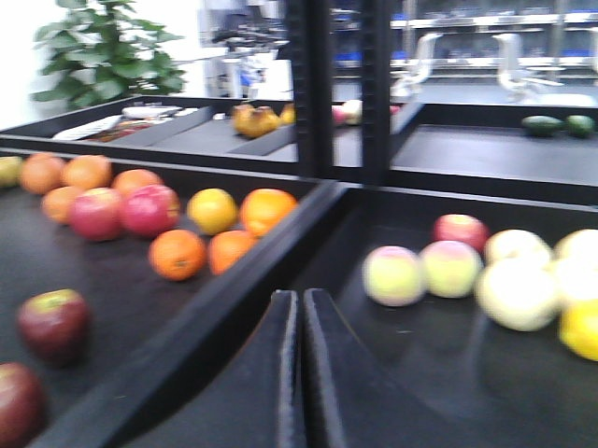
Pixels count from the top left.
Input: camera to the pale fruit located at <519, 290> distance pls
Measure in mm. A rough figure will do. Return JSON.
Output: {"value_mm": 528}
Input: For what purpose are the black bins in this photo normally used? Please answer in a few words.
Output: Holding and displaying produce.
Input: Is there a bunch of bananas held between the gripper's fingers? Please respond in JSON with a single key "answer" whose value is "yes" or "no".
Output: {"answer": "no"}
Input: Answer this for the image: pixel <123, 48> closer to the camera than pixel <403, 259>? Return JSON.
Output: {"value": false}
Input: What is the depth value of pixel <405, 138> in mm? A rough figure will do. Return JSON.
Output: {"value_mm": 1295}
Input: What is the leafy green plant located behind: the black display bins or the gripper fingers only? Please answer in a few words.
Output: Behind the black display bins.
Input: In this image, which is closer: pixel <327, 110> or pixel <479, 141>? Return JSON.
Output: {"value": "pixel <327, 110>"}
